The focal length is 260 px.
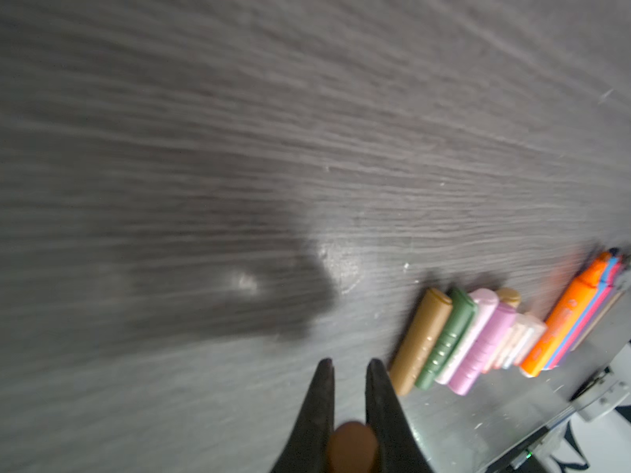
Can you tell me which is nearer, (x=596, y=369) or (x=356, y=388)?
(x=356, y=388)

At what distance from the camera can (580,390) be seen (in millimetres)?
503

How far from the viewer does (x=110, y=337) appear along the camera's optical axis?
0.076 meters

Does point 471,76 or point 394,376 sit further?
point 394,376

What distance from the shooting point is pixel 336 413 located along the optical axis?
14.2 centimetres

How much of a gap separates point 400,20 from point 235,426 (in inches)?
5.61

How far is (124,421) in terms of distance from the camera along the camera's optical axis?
0.302 ft

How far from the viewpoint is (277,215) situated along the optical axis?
0.245 ft

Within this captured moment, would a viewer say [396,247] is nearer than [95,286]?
No

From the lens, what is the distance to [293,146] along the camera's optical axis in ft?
0.220

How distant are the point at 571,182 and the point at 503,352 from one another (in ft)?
0.350

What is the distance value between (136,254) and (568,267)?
251 millimetres

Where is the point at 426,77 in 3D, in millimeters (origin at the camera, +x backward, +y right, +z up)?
(-69, 31, 42)

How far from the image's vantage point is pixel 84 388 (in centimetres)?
8.1

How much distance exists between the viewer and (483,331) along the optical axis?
133mm

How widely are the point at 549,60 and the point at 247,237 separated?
0.376 ft

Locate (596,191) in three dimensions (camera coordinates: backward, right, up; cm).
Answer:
(-13.6, 16.7, 2.5)
